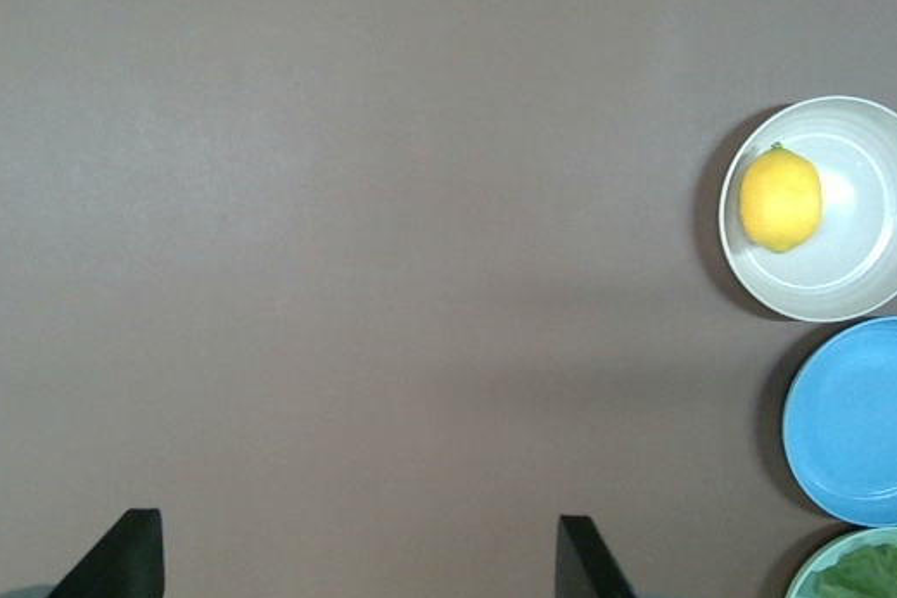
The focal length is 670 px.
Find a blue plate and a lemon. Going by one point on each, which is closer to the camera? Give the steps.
Blue plate: at (868, 403), depth ≈ 61.9 cm
Lemon: at (780, 192), depth ≈ 54.4 cm
Comparison: 54.4 < 61.9
Closer: lemon
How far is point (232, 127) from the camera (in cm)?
58.7
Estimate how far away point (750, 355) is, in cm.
62.0
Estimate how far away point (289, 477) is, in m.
0.621
